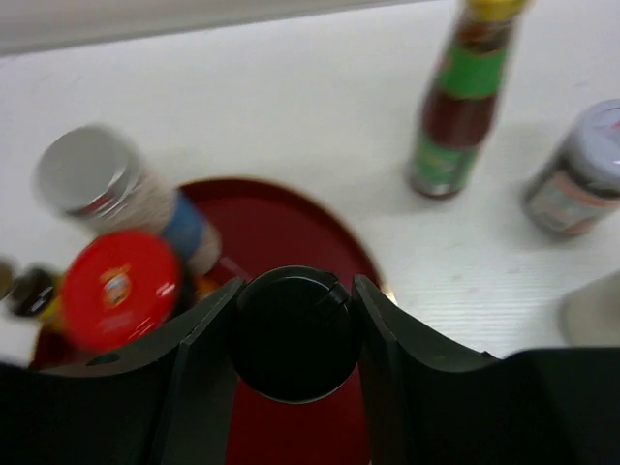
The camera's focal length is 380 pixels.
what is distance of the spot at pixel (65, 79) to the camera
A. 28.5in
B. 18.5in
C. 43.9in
B
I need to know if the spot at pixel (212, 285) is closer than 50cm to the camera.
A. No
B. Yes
B
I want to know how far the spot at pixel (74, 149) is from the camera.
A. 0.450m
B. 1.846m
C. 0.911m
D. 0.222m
D
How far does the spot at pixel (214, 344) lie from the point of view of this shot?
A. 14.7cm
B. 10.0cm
B
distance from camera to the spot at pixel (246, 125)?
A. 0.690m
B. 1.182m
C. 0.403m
C
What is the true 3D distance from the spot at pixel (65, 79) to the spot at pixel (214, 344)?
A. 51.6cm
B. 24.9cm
A
